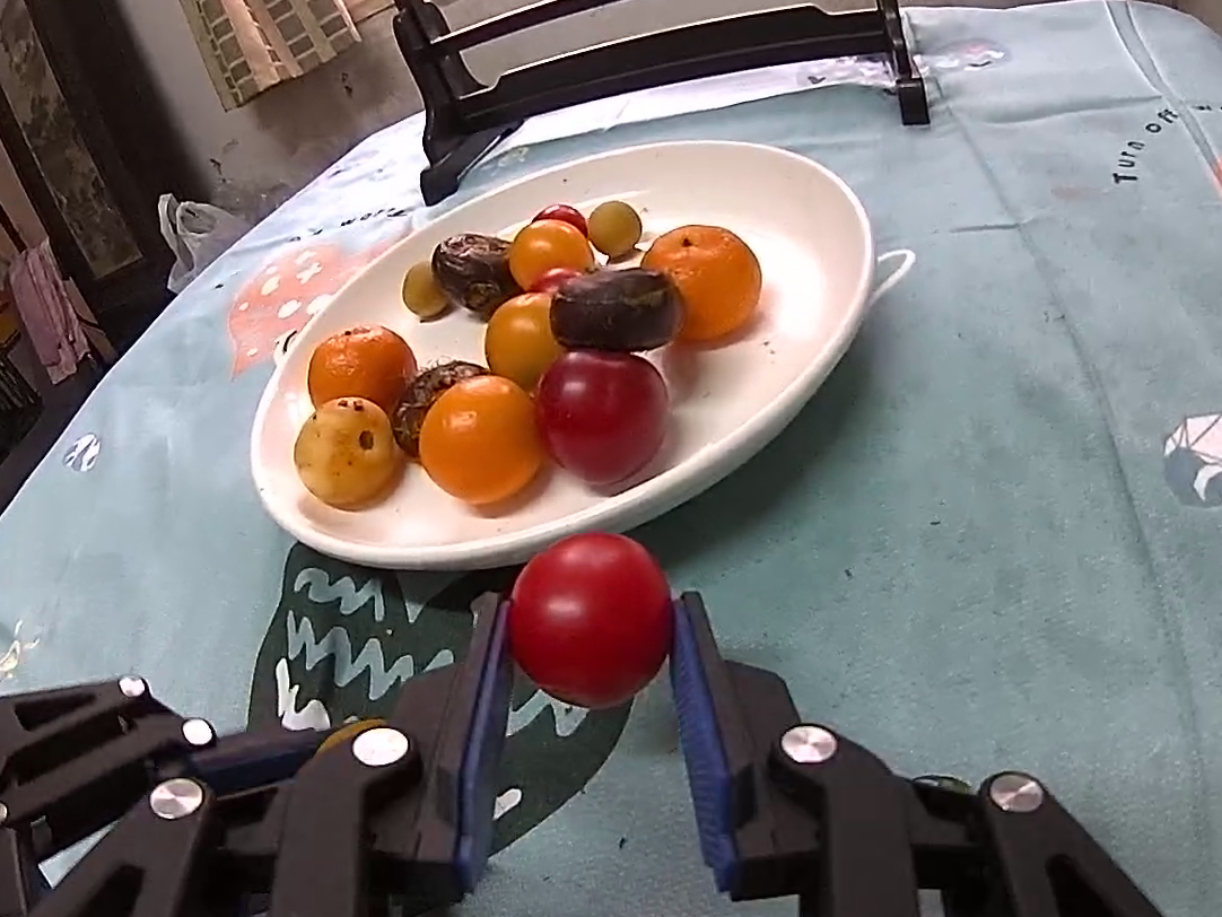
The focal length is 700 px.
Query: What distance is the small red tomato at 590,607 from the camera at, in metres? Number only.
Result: 0.110
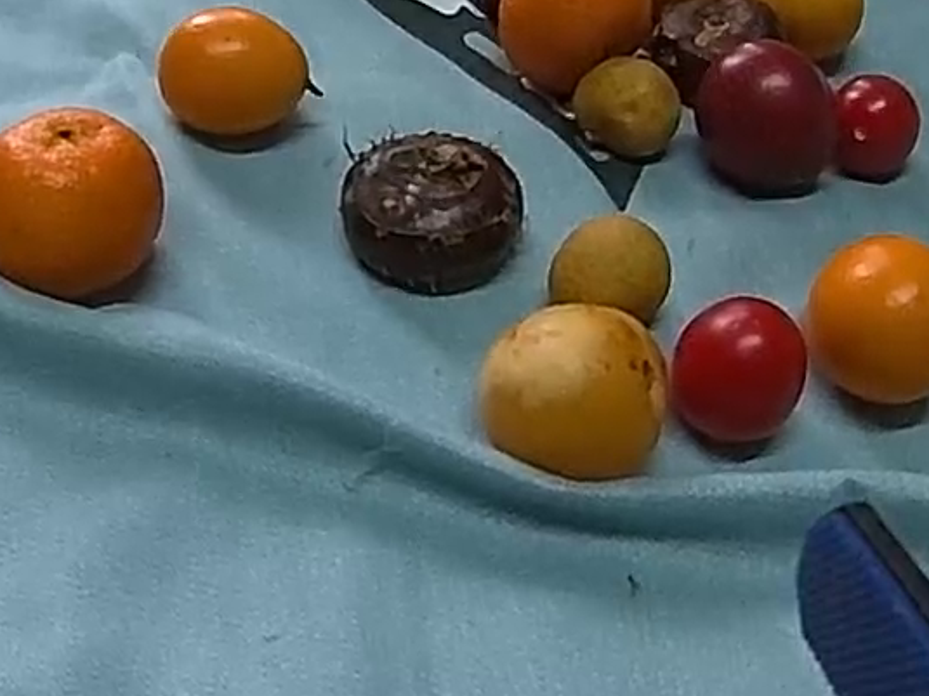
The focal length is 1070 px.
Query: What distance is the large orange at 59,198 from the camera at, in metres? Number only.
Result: 0.224
